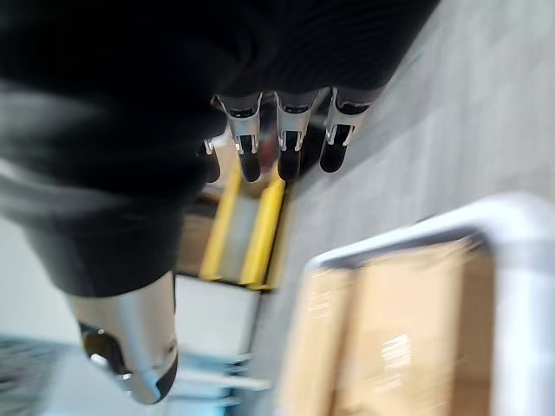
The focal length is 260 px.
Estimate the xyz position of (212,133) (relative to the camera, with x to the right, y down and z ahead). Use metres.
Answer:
(-0.013, -0.020, 0.061)

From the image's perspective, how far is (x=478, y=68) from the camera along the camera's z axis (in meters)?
0.832

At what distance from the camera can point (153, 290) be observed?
79 millimetres

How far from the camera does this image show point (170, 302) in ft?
0.300

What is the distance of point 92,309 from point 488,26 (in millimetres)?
1242

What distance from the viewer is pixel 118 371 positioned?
0.090 m

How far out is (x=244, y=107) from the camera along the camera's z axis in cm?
12.3

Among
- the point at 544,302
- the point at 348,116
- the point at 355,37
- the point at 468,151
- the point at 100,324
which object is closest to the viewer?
the point at 355,37

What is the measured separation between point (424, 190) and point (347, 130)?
94.3 centimetres

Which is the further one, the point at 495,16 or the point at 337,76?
the point at 495,16

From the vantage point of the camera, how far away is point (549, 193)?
1.877 ft

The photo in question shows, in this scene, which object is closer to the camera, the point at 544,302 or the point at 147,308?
the point at 147,308

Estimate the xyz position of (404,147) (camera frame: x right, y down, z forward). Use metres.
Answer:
(0.561, -0.296, 1.091)

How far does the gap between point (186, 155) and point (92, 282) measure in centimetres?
4.1

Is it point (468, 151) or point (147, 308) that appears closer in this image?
point (147, 308)

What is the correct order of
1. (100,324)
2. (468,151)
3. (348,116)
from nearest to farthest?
(100,324)
(348,116)
(468,151)

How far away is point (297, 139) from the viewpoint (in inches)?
6.26

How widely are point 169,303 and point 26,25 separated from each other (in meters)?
0.079

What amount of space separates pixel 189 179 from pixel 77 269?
3.4cm

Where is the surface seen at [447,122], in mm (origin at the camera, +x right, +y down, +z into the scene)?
(611, -332, 902)

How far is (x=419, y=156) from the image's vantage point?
3.254ft

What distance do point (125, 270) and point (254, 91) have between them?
61 millimetres

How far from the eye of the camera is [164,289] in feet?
0.273
